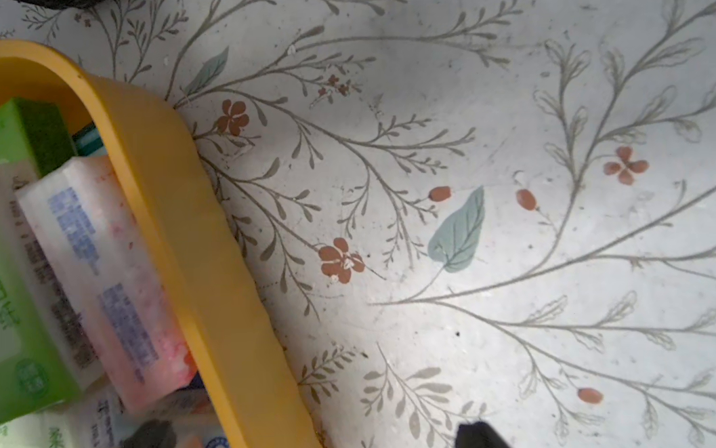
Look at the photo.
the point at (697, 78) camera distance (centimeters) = 16.1
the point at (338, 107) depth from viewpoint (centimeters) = 19.1
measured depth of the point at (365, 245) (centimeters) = 19.9
